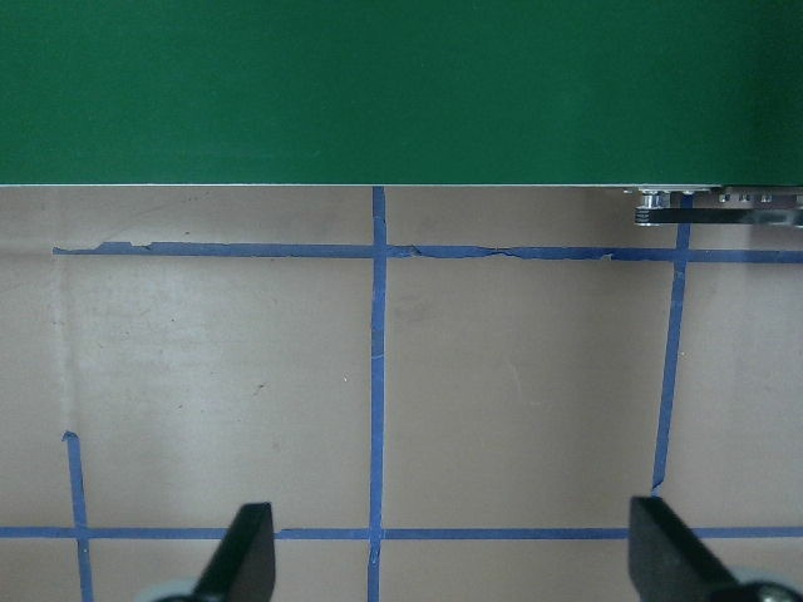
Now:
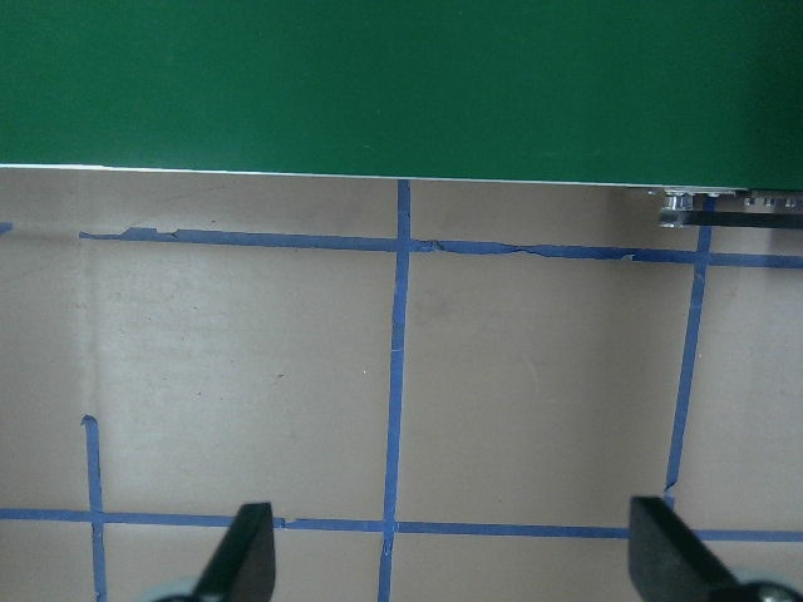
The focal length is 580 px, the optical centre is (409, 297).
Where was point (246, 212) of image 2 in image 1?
[220, 223]
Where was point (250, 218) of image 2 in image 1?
[224, 229]
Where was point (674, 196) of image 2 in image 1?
[649, 194]
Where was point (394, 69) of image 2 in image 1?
[360, 76]
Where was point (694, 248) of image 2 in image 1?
[673, 246]
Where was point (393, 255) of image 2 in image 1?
[370, 261]
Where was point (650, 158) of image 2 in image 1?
[622, 158]
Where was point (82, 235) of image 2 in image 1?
[55, 250]
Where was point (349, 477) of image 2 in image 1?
[334, 485]
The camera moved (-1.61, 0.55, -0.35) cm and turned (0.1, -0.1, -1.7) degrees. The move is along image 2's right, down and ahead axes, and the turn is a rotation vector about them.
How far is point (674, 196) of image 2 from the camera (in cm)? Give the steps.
Match in image 1: (649, 194)
Lens distortion: small
Without the rotation = (649, 194) rotated by (-0.1, 0.1, 1.7) degrees = (653, 202)
Parallax in x = 653 - 674 = -21 px
Pixels from centre = 653 - 409 = 244 px
Depth = (focal length * move right - pixels from centre * move ahead) / parallax = (580 * (-1.61) - 244 * (-0.35)) / (-21) = (-933.8 - (-85.4)) / (-21) = -848.4 / (-21) = 40.4 cm
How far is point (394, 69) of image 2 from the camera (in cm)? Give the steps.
Match in image 1: (360, 76)
Lens distortion: small
Without the rotation = (360, 76) rotated by (-0.1, 0.1, 1.7) degrees = (368, 76)
Parallax in x = 368 - 394 = -26 px
Pixels from centre = 368 - 409 = -41 px
Depth = (focal length * move right - pixels from centre * move ahead) / parallax = (580 * (-1.61) - (-41) * (-0.35)) / (-26) = (-933.8 - 14.35) / (-26) = -948.15 / (-26) = 36.5 cm
